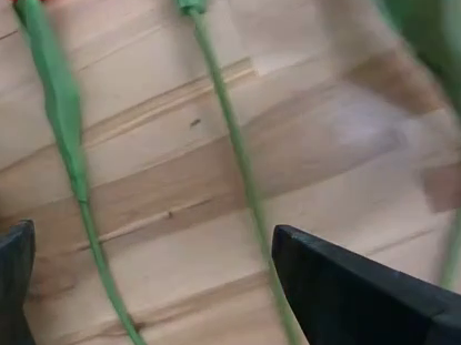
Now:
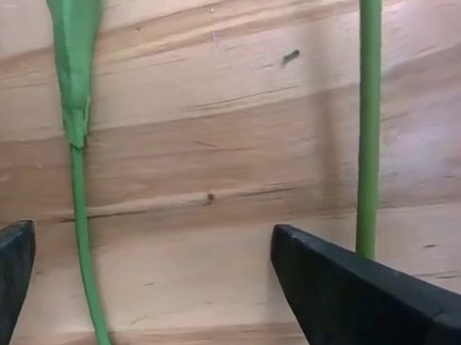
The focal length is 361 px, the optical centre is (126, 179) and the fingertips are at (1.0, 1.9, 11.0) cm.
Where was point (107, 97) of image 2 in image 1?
[95, 166]
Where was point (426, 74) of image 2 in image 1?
[268, 120]
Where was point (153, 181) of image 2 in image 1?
[133, 211]
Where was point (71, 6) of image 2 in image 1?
[63, 116]
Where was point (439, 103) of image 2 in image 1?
[280, 135]
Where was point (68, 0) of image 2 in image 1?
[60, 113]
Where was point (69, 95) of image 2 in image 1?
[72, 170]
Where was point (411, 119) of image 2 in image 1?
[268, 146]
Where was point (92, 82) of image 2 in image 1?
[85, 159]
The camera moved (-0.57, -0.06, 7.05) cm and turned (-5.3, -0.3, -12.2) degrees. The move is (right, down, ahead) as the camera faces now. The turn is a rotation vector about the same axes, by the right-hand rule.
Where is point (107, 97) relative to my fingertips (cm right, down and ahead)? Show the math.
In image 1: (95, 166)
Lens distortion: small
Without the rotation = (95, 166) rotated by (5.3, 0.3, 12.2) degrees = (104, 126)
Shift in y = 126 - 97 = 29 px
Pixels from centre = 126 - 179 = -53 px
Depth = (focal length * move down - pixels from centre * move ahead) / shift = (361 * (-0.06) - (-53) * 7.05) / 29 = (-21.66 - (-373.65)) / 29 = 351.99 / 29 = 12.1 cm
Right of the camera = (x - centre x) * depth / focal length = (107 - 126) * 12.1 / 361 = -0.6 cm
Down from the camera = (y - centre y) * depth / focal length = (97 - 179) * 12.1 / 361 = -2.7 cm
From the fingertips = (right, down, depth) - fingertips = (-0.6, -2.7, 12.1) - (1.0, 1.9, 11.0) = (-1.6, -4.6, 1.1) cm
Is that point where the fingertips would close? no
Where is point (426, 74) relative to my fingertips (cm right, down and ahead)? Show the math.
In image 1: (268, 120)
Lens distortion: small
Without the rotation = (268, 120) rotated by (5.3, 0.3, 12.2) degrees = (285, 118)
Shift in x = 285 - 426 = -141 px
Pixels from centre = 285 - 126 = 159 px
Depth = (focal length * move right - pixels from centre * move ahead) / shift = (361 * (-0.57) - 159 * 7.05) / (-141) = (-205.77 - 1120.95) / (-141) = -1326.72 / (-141) = 9.4 cm
Right of the camera = (x - centre x) * depth / focal length = (426 - 126) * 9.4 / 361 = 7.8 cm
Down from the camera = (y - centre y) * depth / focal length = (74 - 179) * 9.4 / 361 = -2.7 cm
From the fingertips = (right, down, depth) - fingertips = (7.8, -2.7, 9.4) - (1.0, 1.9, 11.0) = (6.8, -4.6, -1.6) cm
Is that point where the fingertips would close? no
